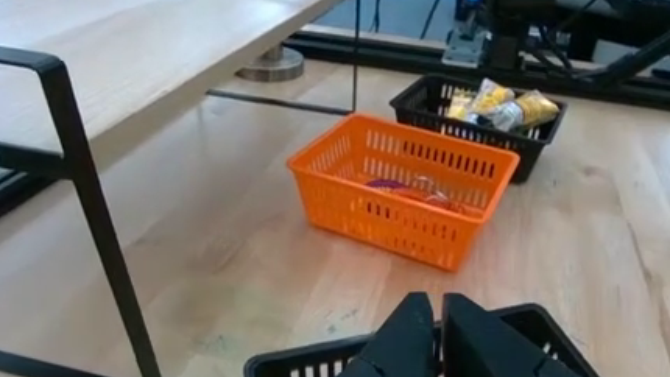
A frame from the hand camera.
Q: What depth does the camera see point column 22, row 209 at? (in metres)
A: ~0.428 m
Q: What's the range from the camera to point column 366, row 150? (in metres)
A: ~0.461 m
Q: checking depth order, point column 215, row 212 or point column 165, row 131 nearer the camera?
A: point column 215, row 212
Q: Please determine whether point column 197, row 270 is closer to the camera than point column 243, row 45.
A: no
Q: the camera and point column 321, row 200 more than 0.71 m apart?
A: no
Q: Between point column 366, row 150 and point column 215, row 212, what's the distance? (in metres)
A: ~0.142 m
